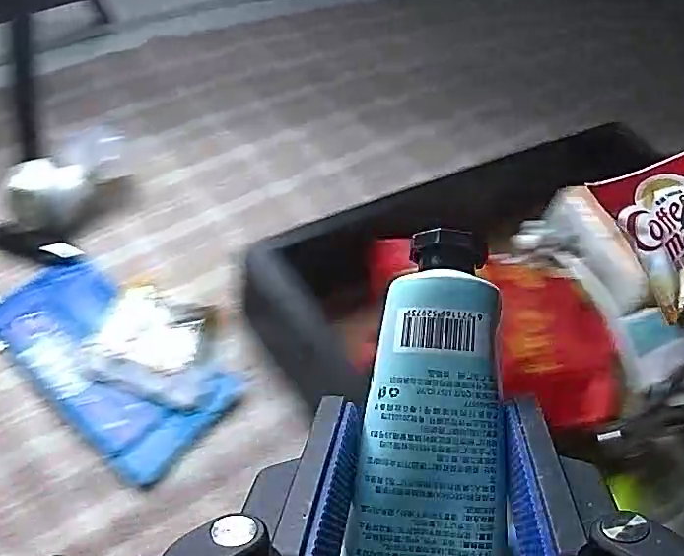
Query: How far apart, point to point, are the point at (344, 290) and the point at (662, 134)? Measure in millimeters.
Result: Roughly 419 mm.
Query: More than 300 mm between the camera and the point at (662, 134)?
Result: Yes.
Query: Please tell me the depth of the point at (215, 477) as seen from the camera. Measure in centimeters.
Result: Roughly 24.8 cm.
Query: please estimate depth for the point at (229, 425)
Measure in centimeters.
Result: Roughly 26.5 cm.
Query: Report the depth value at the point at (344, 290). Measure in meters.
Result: Roughly 0.325 m.
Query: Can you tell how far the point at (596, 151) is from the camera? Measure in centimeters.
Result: Roughly 42.6 cm.
